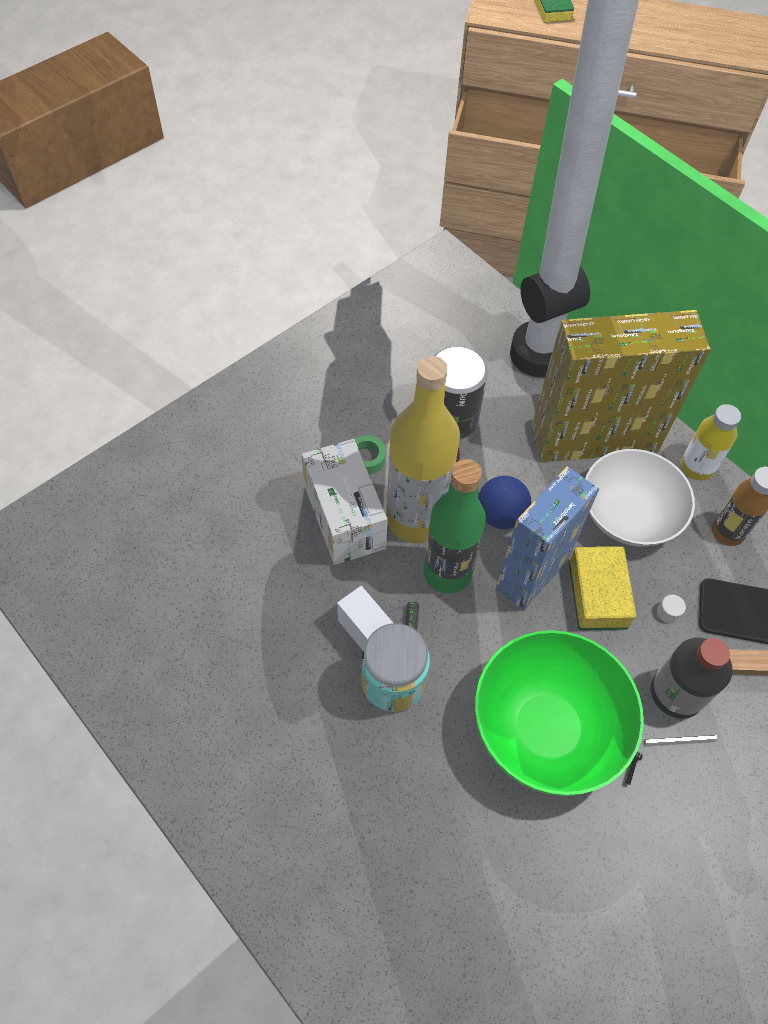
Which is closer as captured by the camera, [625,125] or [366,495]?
[366,495]

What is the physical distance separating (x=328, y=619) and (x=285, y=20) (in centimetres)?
257.8

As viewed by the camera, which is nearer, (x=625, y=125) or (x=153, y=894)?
(x=625, y=125)

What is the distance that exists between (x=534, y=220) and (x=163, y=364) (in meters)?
1.088

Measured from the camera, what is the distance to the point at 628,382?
3.548ft

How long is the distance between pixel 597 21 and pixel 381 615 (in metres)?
0.641

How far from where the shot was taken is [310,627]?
1.095 metres

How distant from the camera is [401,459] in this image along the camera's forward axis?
1.004 m

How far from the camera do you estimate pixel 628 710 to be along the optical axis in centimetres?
101.1

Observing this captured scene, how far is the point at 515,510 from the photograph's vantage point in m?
1.117

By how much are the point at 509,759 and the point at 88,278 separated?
1.913 meters

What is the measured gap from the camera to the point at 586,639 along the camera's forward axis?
3.364 ft

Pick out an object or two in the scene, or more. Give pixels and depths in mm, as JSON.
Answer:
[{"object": "jar", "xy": [394, 667], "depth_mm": 974}, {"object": "ball", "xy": [504, 501], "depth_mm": 1114}]

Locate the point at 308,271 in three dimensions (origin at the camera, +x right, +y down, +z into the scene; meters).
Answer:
(-0.201, -0.641, 2.466)

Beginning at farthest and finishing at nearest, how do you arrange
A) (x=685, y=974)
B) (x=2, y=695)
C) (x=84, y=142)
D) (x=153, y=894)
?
1. (x=84, y=142)
2. (x=2, y=695)
3. (x=153, y=894)
4. (x=685, y=974)

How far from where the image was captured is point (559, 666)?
1.058 m

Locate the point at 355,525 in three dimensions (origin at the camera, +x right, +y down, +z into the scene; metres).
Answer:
(-0.033, 0.016, 1.075)

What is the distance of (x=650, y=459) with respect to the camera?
1.176 meters
